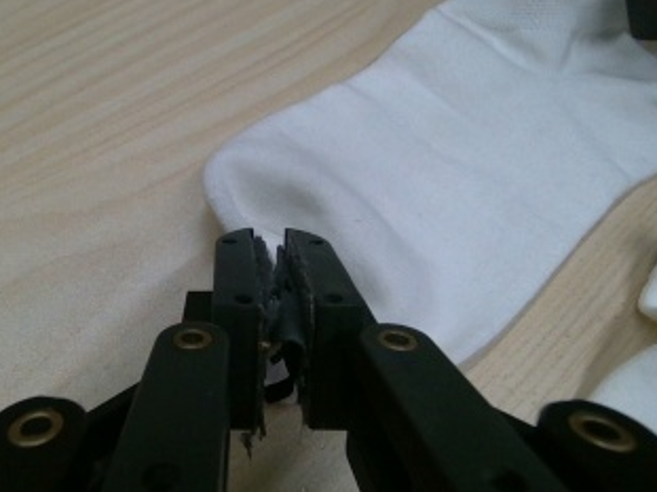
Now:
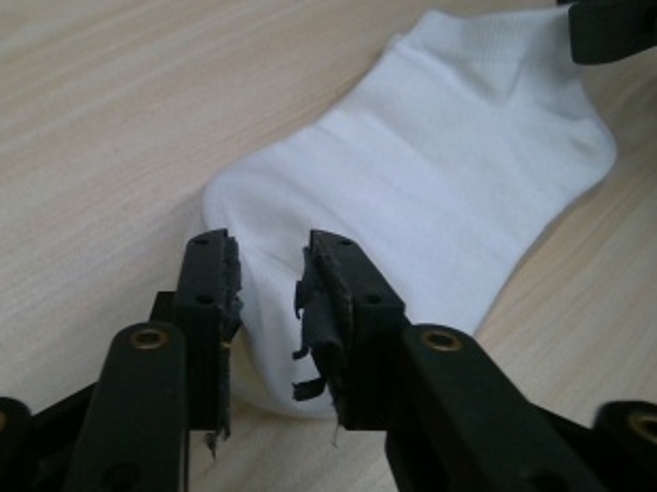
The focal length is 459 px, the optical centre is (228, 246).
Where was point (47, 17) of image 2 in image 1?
[165, 243]
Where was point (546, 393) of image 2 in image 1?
out of view
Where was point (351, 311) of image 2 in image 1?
on the gripper
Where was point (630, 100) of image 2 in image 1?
out of view
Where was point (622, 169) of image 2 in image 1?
out of view
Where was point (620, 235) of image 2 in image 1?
out of view
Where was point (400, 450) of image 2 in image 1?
on the gripper
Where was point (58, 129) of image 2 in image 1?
hidden
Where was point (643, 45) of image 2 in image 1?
out of view
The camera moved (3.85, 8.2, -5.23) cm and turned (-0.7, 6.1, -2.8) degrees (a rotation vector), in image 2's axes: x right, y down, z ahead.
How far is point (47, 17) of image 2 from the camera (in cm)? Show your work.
In image 1: (165, 243)
Lens distortion: small
With the camera's turn undone = (165, 243) rotated by (0.7, -6.1, 2.8) degrees = (115, 233)
Disparity in y = 233 − 17 = 216 px
Pixels from centre = 233 − 246 = -13 px
Depth = (focal length × move down − pixels from centre × move ahead) / disparity = (459 × 8.2 − (-13) × (-5.23)) / 216 = (3763.8 − 67.99) / 216 = 3695.81 / 216 = 17.1 cm
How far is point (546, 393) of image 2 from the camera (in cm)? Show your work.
In image 1: out of view, so can't triangulate
Estimated depth ≈ 13.7 cm
